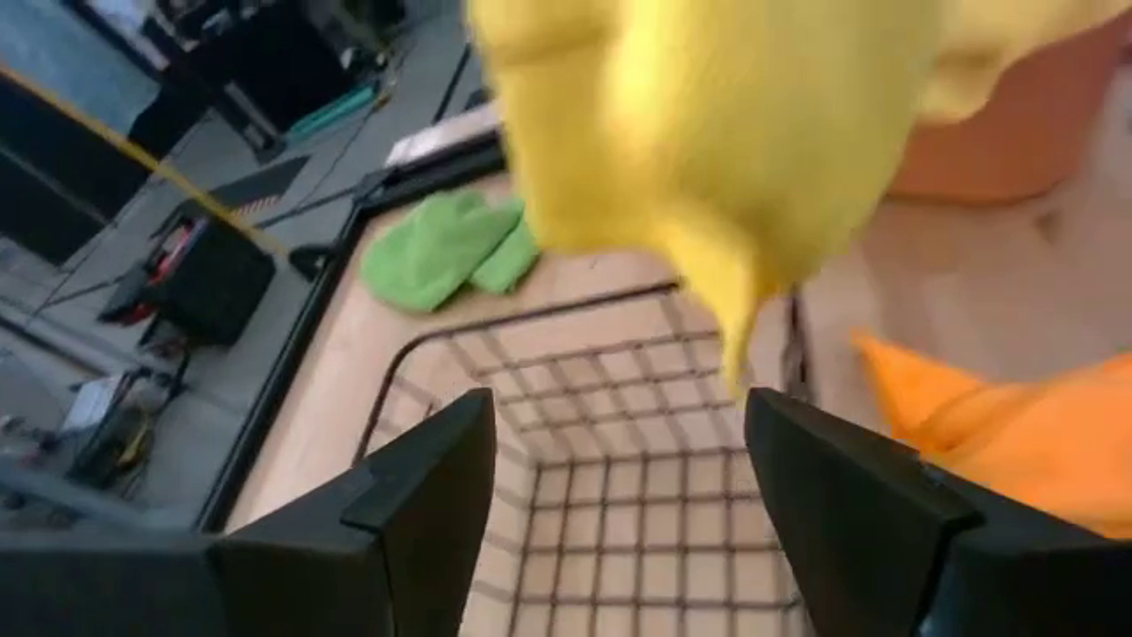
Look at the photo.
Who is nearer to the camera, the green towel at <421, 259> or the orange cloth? orange cloth
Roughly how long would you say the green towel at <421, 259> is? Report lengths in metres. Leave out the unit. 0.152
